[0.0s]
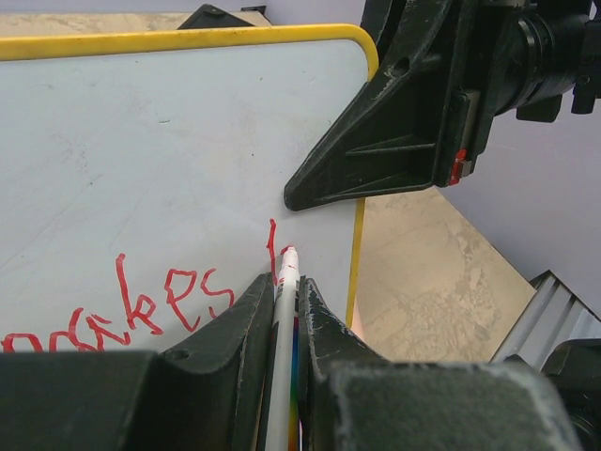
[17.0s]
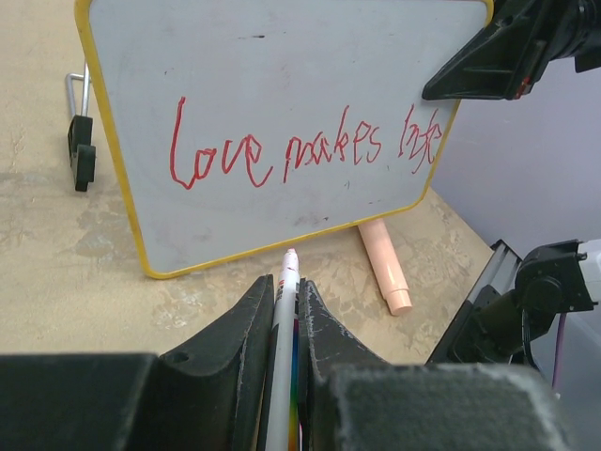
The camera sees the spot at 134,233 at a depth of 26.1 centimetres.
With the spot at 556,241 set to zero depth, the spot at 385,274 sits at -24.0 centimetres.
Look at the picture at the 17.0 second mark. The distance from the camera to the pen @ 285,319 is 11.7 centimetres.
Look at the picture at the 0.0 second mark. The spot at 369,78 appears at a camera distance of 17.5 centimetres.
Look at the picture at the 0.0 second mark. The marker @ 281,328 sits 11.3 centimetres from the camera.
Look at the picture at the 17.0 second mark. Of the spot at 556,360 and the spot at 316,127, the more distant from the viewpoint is the spot at 556,360.
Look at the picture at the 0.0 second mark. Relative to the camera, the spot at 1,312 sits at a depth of 13.4 centimetres.
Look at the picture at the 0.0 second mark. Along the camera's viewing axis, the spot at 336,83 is 16.7 centimetres out.
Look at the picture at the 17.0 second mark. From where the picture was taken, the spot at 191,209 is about 27.3 centimetres away.
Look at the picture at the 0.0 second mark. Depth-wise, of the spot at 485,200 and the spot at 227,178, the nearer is the spot at 227,178.
